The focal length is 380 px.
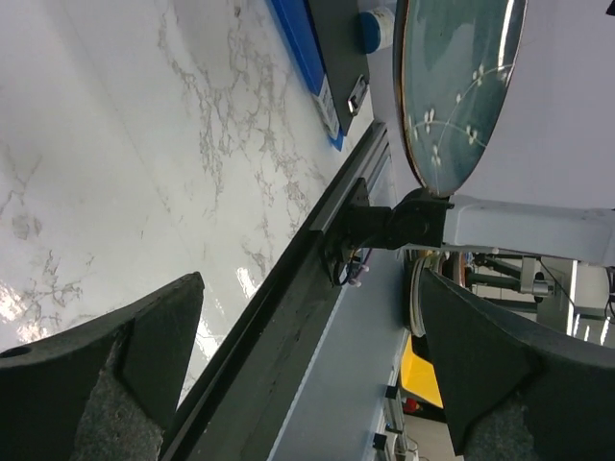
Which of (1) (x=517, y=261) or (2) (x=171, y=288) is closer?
(2) (x=171, y=288)

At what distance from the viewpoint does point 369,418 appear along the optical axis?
2.384ft

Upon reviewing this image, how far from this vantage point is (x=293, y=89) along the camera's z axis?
41.6 centimetres

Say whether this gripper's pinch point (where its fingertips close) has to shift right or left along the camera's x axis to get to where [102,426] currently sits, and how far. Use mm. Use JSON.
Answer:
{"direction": "left", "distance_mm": 43}

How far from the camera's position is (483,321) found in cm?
9.2

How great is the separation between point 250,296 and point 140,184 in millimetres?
156

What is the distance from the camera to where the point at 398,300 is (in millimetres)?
916

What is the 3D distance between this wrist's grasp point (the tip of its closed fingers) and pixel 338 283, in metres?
0.395

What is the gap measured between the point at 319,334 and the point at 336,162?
9.48 inches

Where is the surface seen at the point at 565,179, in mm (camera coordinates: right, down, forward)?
(449, -94, 662)

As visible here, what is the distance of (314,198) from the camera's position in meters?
0.478

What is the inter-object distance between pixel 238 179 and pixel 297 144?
0.121 meters

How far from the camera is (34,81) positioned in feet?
0.593

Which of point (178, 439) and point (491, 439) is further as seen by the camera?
point (178, 439)

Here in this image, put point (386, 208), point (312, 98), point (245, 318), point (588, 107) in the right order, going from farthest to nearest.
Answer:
point (588, 107)
point (386, 208)
point (312, 98)
point (245, 318)

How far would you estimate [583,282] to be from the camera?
99.2cm

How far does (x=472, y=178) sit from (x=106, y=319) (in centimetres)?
73.2

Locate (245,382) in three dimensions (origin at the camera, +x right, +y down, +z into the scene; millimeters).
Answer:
(-62, 140, 347)

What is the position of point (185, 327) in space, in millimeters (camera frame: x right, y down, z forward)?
(-44, 33, 129)

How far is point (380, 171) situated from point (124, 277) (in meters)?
0.580

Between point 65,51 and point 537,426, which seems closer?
point 537,426

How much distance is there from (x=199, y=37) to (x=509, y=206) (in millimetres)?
396

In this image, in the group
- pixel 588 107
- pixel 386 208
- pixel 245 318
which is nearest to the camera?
pixel 245 318

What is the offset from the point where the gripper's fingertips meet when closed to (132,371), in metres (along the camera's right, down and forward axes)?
(-0.042, 0.015, -0.058)

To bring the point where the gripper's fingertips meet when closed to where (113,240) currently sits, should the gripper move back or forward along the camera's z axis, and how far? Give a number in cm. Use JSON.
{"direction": "forward", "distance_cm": 7.4}

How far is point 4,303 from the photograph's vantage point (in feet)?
0.568

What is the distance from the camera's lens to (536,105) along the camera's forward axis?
0.627 m
